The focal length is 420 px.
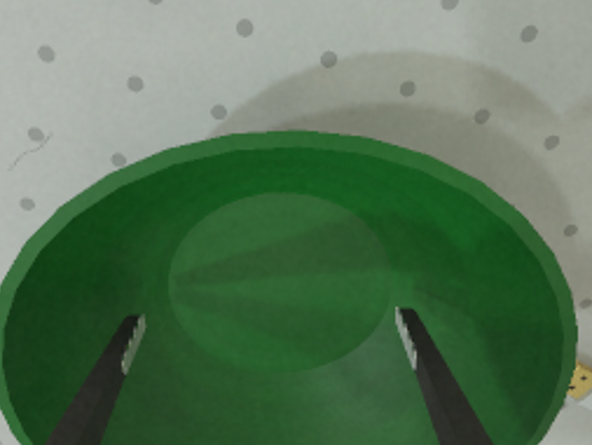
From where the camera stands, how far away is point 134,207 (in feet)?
0.318

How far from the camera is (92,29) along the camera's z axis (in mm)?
98

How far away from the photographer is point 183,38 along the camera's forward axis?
100 mm

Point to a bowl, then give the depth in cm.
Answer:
[281, 336], 14.7 cm

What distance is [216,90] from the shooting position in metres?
0.107

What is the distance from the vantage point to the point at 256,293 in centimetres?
13.7

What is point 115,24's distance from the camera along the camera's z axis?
9.7 cm

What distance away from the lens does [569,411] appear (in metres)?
0.180

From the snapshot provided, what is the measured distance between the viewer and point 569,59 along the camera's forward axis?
11.0 cm
